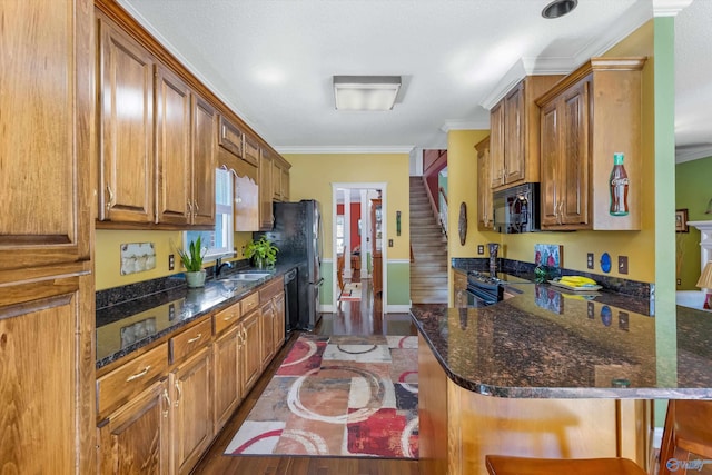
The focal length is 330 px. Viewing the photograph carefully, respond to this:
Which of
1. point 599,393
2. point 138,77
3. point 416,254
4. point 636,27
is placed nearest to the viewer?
point 599,393

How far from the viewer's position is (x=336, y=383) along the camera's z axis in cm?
286

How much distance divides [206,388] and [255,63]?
8.05ft

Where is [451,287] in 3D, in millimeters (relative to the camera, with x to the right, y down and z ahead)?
(1236, 650, 4230)

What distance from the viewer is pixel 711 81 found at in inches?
124

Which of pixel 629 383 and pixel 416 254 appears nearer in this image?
pixel 629 383

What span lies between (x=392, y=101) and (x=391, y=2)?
4.20 feet

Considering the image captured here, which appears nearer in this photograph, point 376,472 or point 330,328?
point 376,472

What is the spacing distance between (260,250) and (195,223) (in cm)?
180

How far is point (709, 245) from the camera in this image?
5.17 m

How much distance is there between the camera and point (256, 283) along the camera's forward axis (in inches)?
111

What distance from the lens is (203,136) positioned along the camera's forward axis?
2383 mm

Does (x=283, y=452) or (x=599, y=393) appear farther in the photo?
(x=283, y=452)

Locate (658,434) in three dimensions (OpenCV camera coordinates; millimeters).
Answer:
(1781, 1161, 1920)

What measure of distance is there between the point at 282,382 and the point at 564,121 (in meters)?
3.09

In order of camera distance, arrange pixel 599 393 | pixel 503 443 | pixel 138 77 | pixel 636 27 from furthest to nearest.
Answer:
pixel 636 27 > pixel 138 77 > pixel 503 443 > pixel 599 393

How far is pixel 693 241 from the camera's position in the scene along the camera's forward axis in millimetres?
5508

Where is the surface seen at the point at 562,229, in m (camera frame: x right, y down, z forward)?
(1.57, -0.06, 2.48)

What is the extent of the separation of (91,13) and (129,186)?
0.93 m

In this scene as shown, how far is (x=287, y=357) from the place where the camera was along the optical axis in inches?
136

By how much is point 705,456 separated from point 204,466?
2295mm

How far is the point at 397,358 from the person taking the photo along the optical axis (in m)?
3.40

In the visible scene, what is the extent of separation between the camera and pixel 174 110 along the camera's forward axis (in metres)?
2.03
